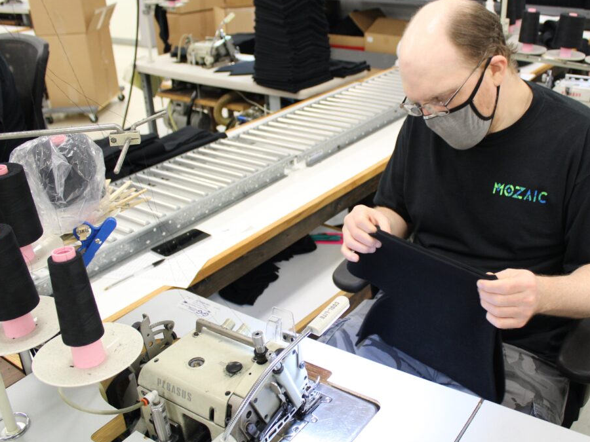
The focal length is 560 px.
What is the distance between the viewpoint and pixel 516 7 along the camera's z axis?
8.24 ft

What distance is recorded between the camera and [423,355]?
4.08 feet

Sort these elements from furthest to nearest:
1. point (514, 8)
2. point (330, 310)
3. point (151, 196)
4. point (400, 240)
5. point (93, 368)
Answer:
point (514, 8) → point (151, 196) → point (400, 240) → point (330, 310) → point (93, 368)

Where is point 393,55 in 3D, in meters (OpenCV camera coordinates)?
(0.64, -1.07, 3.59)

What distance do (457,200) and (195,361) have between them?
766mm

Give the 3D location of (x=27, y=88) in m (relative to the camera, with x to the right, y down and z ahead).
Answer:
(-1.00, -0.50, 2.09)

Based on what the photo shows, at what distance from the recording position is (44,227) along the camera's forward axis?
1300 mm

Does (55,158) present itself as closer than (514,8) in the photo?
Yes

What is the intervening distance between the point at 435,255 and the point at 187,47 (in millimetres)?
2739

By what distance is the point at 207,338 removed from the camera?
97cm

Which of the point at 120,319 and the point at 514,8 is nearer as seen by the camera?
the point at 120,319

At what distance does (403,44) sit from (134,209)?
2.95 ft

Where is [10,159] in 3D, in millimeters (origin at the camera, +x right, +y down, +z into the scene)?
(-672, -146, 1319)

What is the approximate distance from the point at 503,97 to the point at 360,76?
2.03m

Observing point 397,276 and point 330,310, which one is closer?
point 330,310

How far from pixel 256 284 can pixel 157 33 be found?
267 centimetres

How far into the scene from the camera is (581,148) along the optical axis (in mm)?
1180

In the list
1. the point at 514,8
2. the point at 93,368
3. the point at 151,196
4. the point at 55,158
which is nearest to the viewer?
the point at 93,368

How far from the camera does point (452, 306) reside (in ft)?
3.67

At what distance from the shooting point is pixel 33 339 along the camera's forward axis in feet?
2.79

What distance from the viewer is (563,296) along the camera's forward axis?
1.10m

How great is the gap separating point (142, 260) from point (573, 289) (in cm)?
103

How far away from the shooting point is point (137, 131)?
3.30 ft
